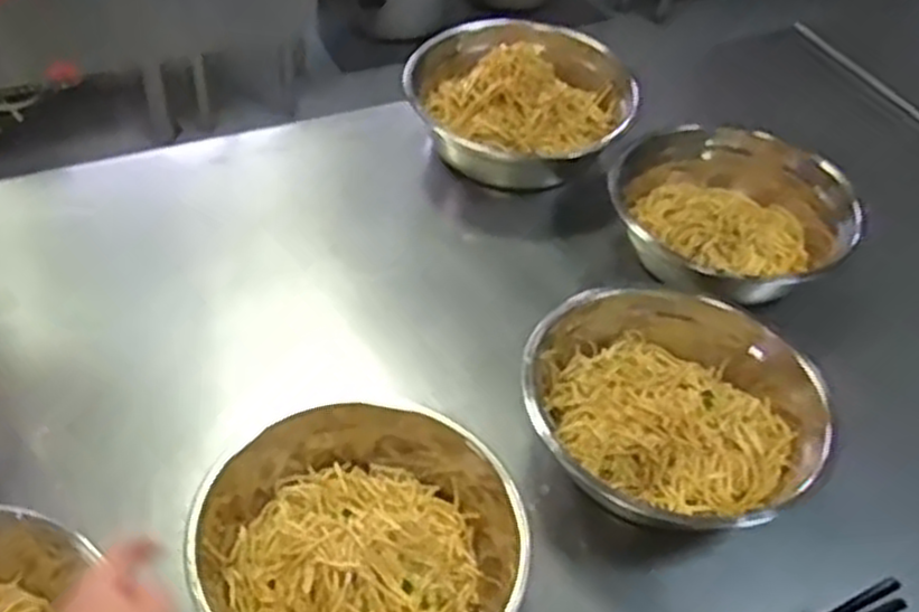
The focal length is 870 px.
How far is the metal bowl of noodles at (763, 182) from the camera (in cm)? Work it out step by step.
Opposite edges: (616, 215), (865, 215)
Physical size ~ 25.3 cm
Apparent size = 865 - 616 = 249 px
Distance from the camera = focal length * physical size / apparent size = 870 * 25.3 / 249 = 88.4 cm
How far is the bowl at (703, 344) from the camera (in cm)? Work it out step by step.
Opposite edges: (523, 405), (831, 405)
Physical size ~ 25.7 cm
Apparent size = 831 - 523 = 308 px
Distance from the camera = focal length * physical size / apparent size = 870 * 25.7 / 308 = 72.6 cm
